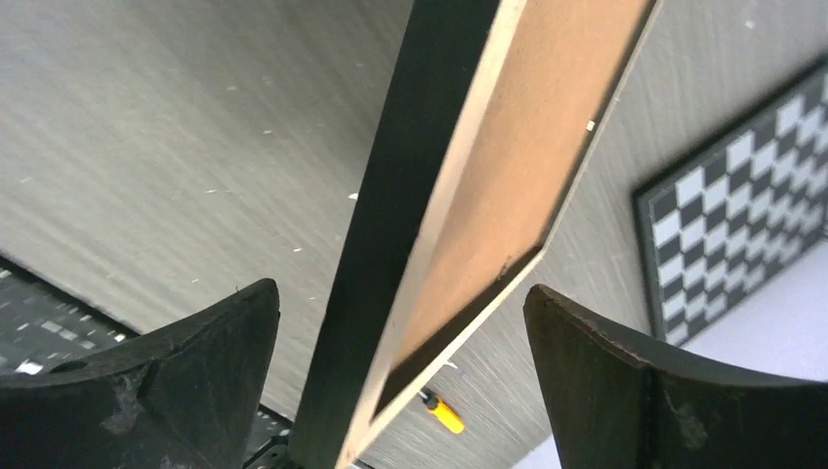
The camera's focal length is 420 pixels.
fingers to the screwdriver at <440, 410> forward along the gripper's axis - 8 centimetres
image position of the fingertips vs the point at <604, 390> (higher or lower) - higher
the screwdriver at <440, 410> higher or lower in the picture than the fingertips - lower
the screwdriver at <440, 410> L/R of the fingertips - right
